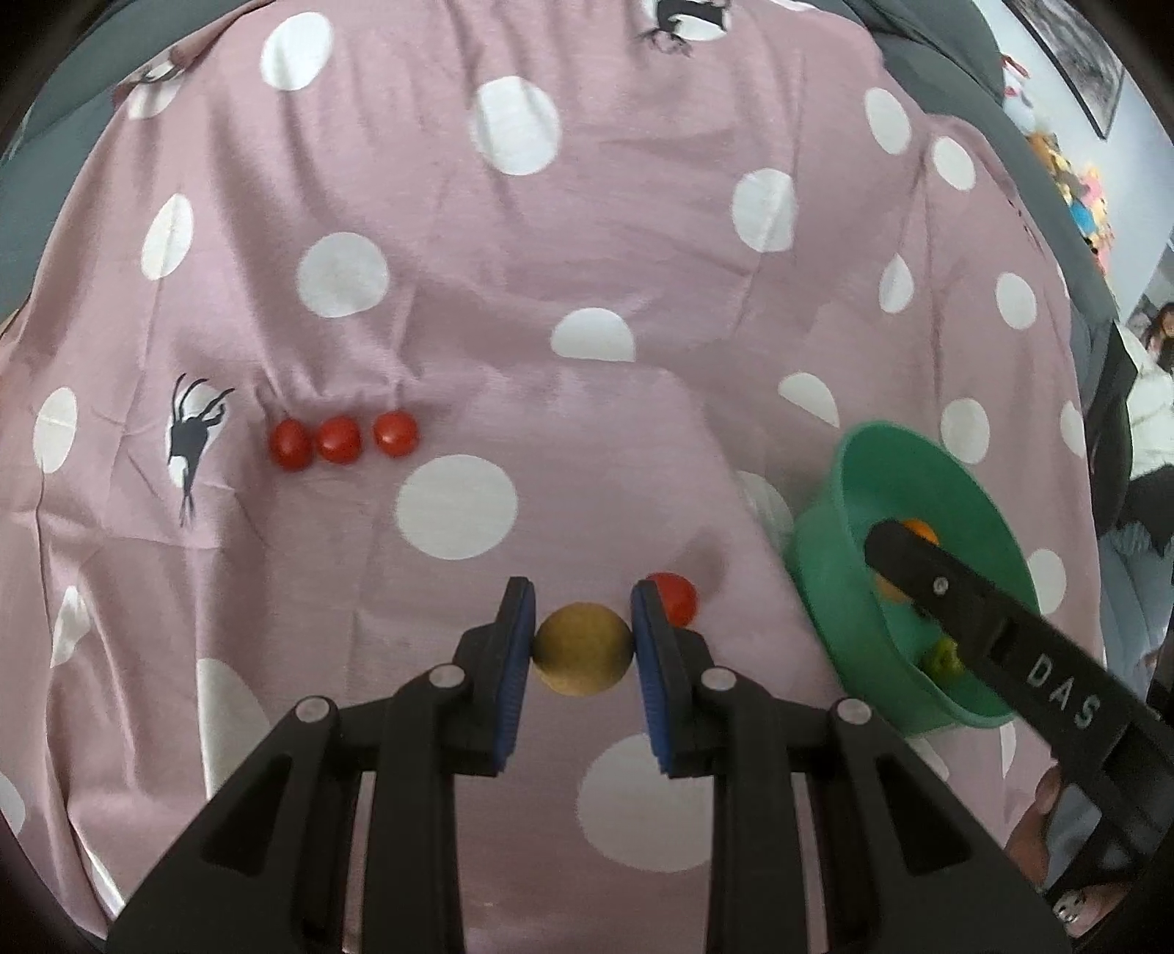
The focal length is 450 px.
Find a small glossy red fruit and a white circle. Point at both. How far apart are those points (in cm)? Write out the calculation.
Small glossy red fruit: pixel (340, 439), depth ≈ 23.1 cm
White circle: pixel (458, 505), depth ≈ 24.3 cm
Gap in the image plane ≈ 8.1 cm
Depth gap = 24.3 - 23.1 = 1.2 cm
Total distance = √(gap in the image plane² + depth gap²) = √(8.1² + 1.2²) = 8.2 cm
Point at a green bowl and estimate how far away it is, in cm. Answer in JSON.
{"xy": [886, 472], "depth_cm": 26.8}
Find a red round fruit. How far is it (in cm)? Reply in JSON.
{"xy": [397, 432], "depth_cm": 24.3}
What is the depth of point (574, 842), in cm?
13.7
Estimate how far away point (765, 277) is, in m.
0.325
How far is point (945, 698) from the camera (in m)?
0.125
